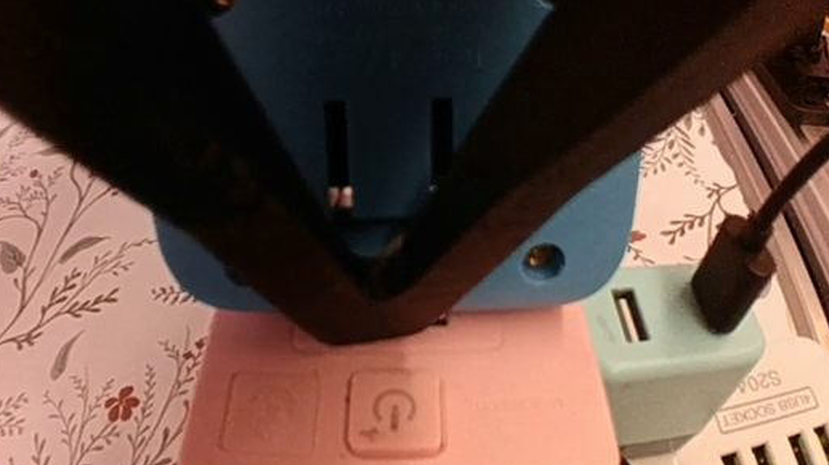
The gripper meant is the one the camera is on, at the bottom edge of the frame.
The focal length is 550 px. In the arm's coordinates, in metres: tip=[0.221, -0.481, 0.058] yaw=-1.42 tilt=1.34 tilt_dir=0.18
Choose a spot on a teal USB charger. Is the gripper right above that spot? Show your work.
Teal USB charger: at (669, 369)
Going straight down, the gripper lands at: (398, 452)
Error right in the image ≈ 0.048 m
Error up in the image ≈ 0.004 m
Image right, in the arm's axes = (cos(yaw), sin(yaw)) = (cos(-1.42), sin(-1.42)) = (0.150, -0.989)
Image up, in the arm's axes = (-sin(yaw), cos(yaw)) = (0.989, 0.150)
Move = error right × image right + error up × image up = 0.048 × (0.150, -0.989) + 0.004 × (0.989, 0.150) = (0.011, -0.047) m
New position = tip + move = (0.221, -0.481) + (0.011, -0.047) = (0.232, -0.528) m
Length of the move = √(0.011² + (-0.047)²) = 0.048 m
Lined up (within 0.02 m)? 0.048 ≥ 0.02, so no
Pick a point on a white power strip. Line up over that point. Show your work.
White power strip: at (788, 441)
Going straight down, the gripper lands at: (398, 452)
Error right in the image ≈ 0.098 m
Error up in the image ≈ -0.002 m
Image right, in the arm's axes = (cos(yaw), sin(yaw)) = (cos(-1.42), sin(-1.42)) = (0.150, -0.989)
Image up, in the arm's axes = (-sin(yaw), cos(yaw)) = (0.989, 0.150)
Move = error right × image right + error up × image up = 0.098 × (0.150, -0.989) + (-0.002) × (0.989, 0.150) = (0.013, -0.097) m
New position = tip + move = (0.221, -0.481) + (0.013, -0.097) = (0.234, -0.578) m
Length of the move = √(0.013² + (-0.097)²) = 0.098 m
Lined up before the move (within 0.02 m)? 0.098 ≥ 0.02, so no
